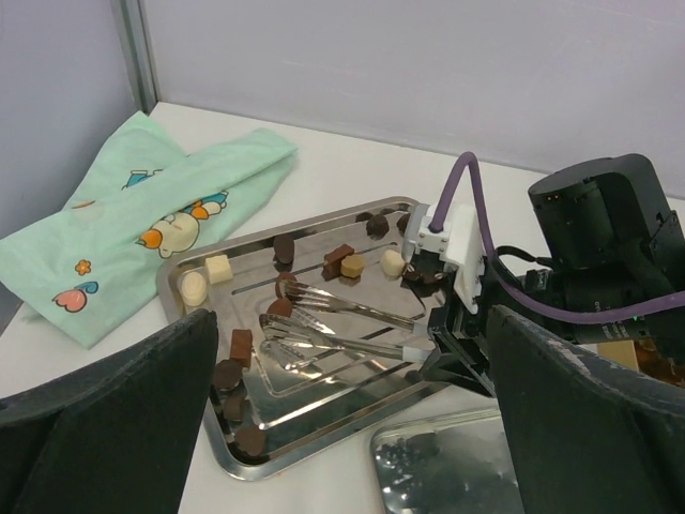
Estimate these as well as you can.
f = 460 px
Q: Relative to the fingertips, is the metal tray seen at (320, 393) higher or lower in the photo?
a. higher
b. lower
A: b
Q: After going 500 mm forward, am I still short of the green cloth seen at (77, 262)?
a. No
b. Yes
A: a
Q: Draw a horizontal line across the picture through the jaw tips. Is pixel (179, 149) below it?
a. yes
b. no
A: b
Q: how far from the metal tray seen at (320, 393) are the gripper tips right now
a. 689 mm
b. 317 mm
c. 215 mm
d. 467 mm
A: b
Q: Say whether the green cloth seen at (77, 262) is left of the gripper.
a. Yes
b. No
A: a
